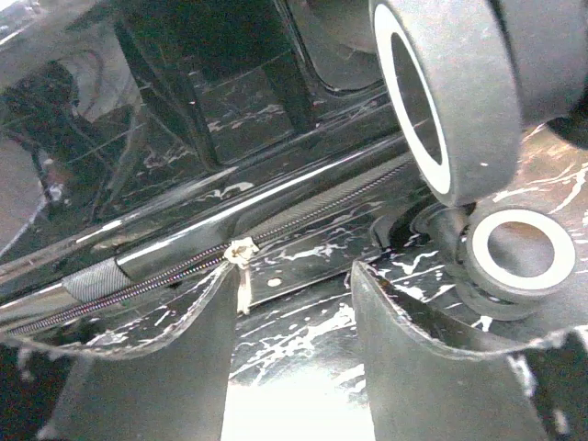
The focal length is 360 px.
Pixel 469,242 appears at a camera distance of 19.7cm.
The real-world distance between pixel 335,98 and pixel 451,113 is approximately 6.9cm.
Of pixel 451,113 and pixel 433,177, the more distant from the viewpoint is pixel 433,177.
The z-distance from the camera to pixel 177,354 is 7.2cm.
